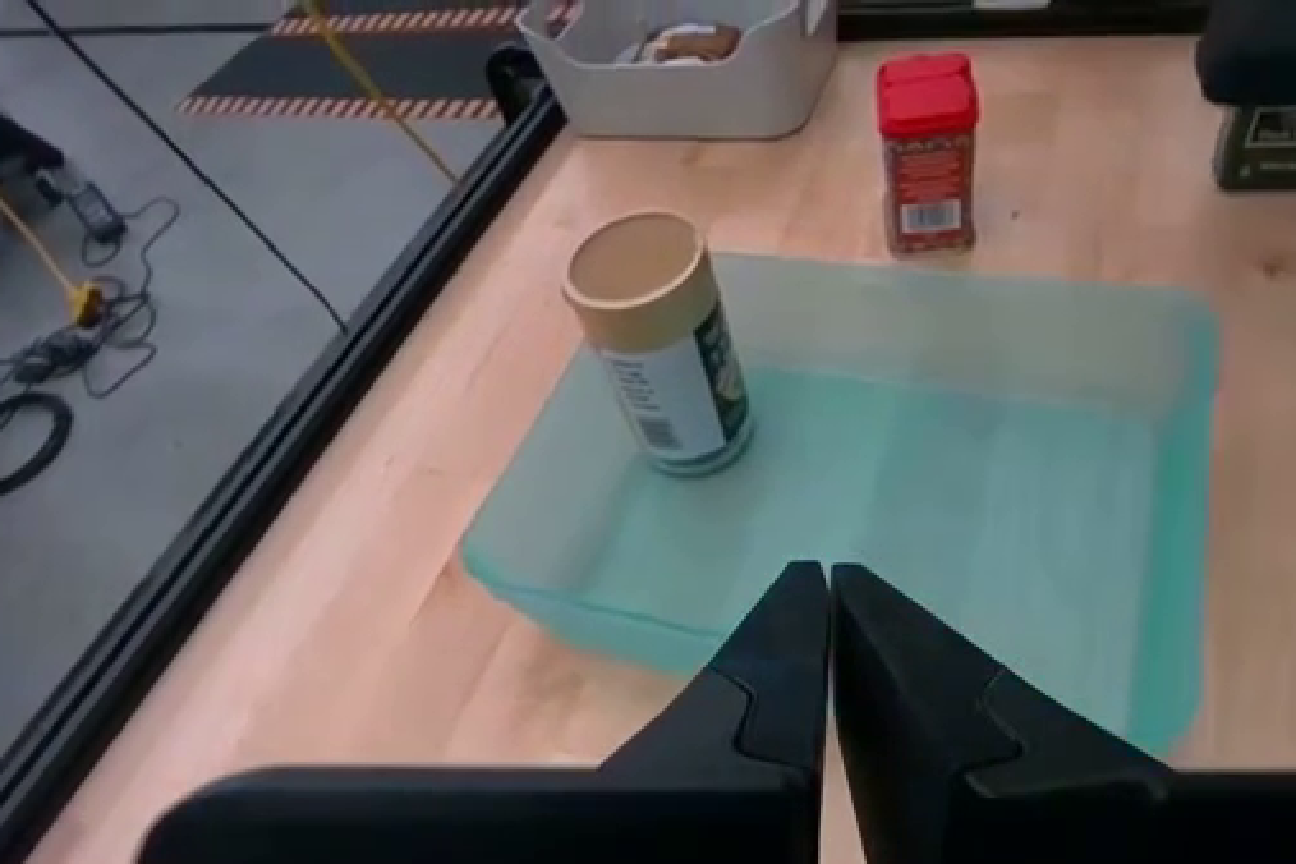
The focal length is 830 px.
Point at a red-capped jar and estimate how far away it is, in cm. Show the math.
Pixel: (924, 85)
Edges: (927, 54), (927, 249)
Size in pixels = 249 - 54 = 195 px
Physical size: about 9.7 cm
Depth = focal length * physical size / size in pixels = 830 * 9.7 / 195 = 41.3 cm
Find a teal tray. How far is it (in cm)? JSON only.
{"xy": [975, 458], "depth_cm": 37.3}
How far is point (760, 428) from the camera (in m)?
0.407
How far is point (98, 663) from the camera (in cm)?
37.2
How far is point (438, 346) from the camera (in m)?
0.487
